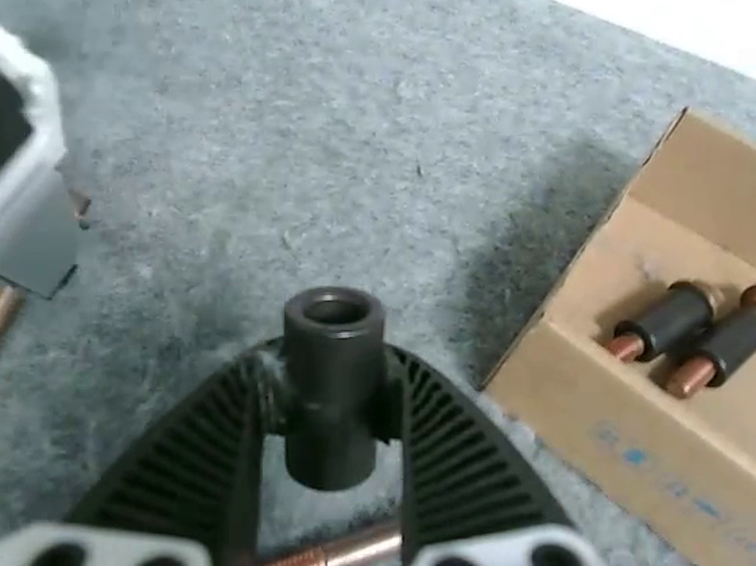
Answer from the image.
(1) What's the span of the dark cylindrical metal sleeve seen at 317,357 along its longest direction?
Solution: Approximately 3.8 centimeters
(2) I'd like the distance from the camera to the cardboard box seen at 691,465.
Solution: Approximately 16.8 centimeters
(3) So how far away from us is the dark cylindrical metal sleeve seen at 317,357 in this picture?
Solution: Approximately 9.8 centimeters
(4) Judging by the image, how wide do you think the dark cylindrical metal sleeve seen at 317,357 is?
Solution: Approximately 1.5 centimeters
